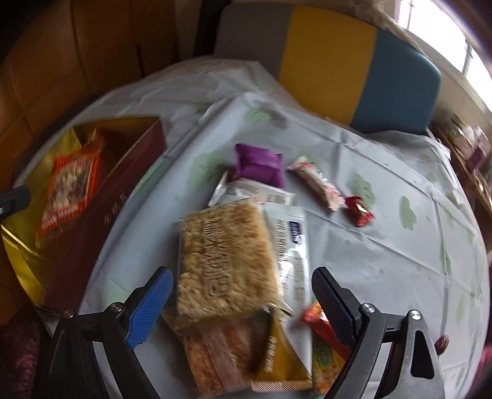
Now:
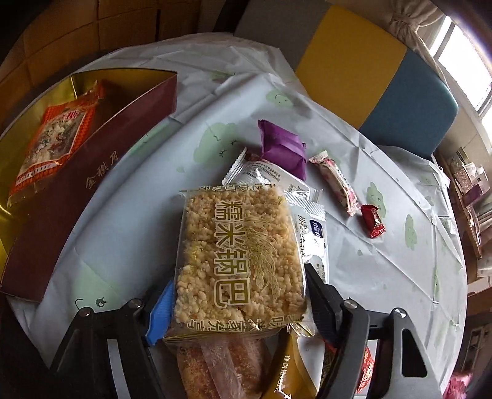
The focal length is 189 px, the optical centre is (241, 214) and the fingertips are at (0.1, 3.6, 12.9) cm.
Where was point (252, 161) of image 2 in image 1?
[232, 182]
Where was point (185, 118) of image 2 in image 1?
[176, 153]
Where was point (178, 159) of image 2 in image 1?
[174, 190]
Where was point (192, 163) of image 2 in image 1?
[185, 192]
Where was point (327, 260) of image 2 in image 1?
[308, 254]
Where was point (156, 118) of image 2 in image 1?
[151, 159]
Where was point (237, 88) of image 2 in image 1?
[217, 116]
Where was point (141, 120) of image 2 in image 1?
[139, 164]
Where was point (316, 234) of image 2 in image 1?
[295, 233]
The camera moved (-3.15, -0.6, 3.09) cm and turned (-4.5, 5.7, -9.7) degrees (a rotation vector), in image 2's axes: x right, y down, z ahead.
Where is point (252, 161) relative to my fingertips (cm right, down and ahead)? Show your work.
Match in image 1: (232, 182)
Lens distortion: small
With the camera's turn undone = (232, 182) rotated by (4.5, -5.7, 9.7) degrees = (220, 164)
Shift in x = 220 - 252 = -32 px
Pixels from centre = 220 - 241 = -21 px
Depth = (focal length * move right - pixels from centre * move ahead) / shift = (189 * (-3.15) - (-21) * 3.09) / (-32) = (-595.35 - (-64.89)) / (-32) = -530.46 / (-32) = 16.6 cm
Right of the camera = (x - centre x) * depth / focal length = (252 - 241) * 16.6 / 189 = 1.0 cm
Down from the camera = (y - centre y) * depth / focal length = (161 - 214) * 16.6 / 189 = -4.7 cm
Offset = (right, down, depth) - fingertips = (1.0, -4.7, 16.6) - (0.1, 3.6, 12.9) = (0.9, -8.3, 3.7) cm
Between the fingers? no
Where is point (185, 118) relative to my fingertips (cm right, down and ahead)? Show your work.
Match in image 1: (176, 153)
Lens distortion: too large to triangulate
Depth ≈ 19.5 cm
Right of the camera ≈ -6.7 cm
Down from the camera ≈ -11.4 cm
Offset = (right, down, depth) - fingertips = (-6.7, -11.4, 19.5) - (0.1, 3.6, 12.9) = (-6.8, -15.0, 6.6) cm
Between the fingers? no
